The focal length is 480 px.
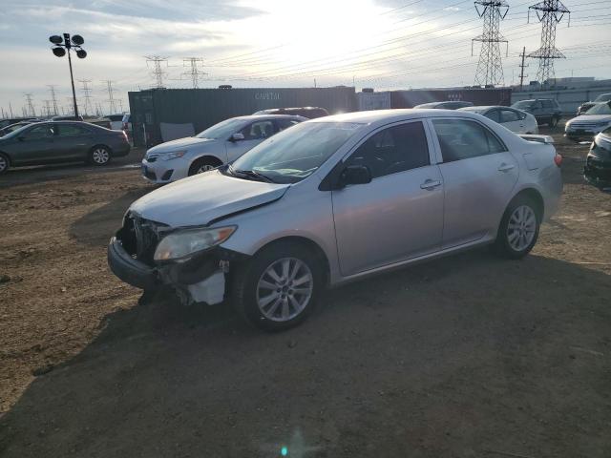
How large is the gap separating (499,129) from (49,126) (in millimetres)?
14070

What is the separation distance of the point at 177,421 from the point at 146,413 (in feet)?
0.72

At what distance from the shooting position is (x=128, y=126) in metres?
27.2

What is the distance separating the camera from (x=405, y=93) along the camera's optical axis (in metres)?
31.2

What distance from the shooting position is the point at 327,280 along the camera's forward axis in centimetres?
390

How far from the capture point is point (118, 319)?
4.11 m

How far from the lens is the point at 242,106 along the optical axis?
23.8 m

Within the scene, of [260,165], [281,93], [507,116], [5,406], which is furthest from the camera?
[281,93]

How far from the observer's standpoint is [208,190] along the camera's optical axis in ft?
13.1

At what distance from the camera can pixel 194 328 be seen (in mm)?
3879

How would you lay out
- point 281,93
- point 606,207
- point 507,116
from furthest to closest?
point 281,93 → point 507,116 → point 606,207

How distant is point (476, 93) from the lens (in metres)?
33.9

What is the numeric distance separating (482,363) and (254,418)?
1582 mm

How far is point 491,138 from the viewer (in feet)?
16.4

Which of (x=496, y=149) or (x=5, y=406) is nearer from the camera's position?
(x=5, y=406)

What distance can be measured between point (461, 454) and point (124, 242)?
122 inches

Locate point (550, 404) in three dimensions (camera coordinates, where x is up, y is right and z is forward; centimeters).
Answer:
(-102, 143, 280)

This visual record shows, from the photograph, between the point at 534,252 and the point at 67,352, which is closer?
the point at 67,352

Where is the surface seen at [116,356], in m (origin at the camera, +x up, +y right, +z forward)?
(-0.93, -1.38, 3.51)

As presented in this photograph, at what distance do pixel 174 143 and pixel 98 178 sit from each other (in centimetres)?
403

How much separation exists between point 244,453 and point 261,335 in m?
1.29

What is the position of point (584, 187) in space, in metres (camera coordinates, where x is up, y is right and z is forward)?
(0.82, 5.52, 9.47)

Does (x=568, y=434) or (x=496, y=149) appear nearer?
(x=568, y=434)
